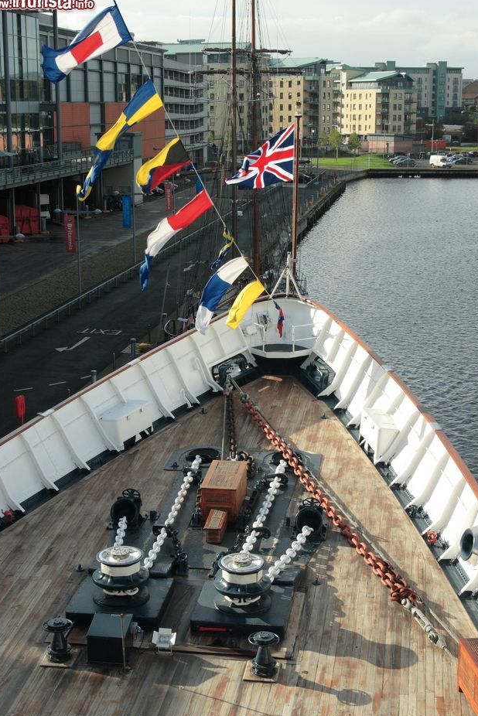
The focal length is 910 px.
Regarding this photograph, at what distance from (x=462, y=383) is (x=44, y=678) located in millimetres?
32684

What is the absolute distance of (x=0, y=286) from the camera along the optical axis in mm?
54278

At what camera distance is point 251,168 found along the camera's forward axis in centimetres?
2761

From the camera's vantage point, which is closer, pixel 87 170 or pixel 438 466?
pixel 438 466

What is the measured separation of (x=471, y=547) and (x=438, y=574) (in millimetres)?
805

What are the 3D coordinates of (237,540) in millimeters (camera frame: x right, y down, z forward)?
(-20, 3154, 15719)

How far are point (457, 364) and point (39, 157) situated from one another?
43.4 meters

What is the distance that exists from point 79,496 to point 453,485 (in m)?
7.16

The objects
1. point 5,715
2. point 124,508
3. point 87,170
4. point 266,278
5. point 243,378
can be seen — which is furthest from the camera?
point 87,170

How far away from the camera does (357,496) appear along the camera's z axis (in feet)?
59.2

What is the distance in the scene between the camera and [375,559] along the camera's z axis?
15.2m

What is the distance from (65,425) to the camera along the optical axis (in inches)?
761

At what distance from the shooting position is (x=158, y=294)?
5423cm

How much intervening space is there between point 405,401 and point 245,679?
370 inches

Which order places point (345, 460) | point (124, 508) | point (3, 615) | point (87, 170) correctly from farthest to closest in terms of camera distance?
point (87, 170), point (345, 460), point (124, 508), point (3, 615)

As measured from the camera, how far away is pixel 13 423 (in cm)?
3224

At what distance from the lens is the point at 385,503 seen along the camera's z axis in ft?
58.0

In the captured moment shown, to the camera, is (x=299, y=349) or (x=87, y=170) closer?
(x=299, y=349)

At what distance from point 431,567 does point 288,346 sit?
36.4 feet

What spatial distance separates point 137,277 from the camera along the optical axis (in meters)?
59.5

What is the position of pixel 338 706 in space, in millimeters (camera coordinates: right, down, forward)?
(1290, 4521, 11806)

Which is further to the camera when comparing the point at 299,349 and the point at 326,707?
the point at 299,349

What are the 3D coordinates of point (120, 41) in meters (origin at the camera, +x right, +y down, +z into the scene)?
(-2.59, -6.92, 20.05)
